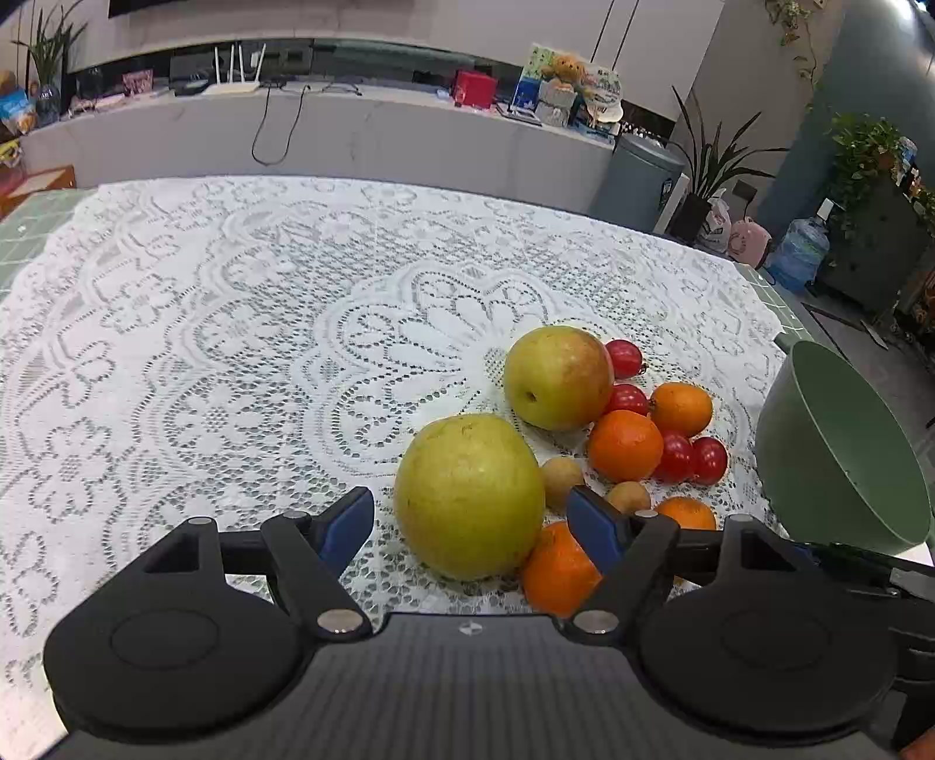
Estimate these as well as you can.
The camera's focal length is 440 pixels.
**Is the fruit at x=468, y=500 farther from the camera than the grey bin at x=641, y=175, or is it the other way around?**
the grey bin

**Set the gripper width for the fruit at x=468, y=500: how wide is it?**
61 millimeters

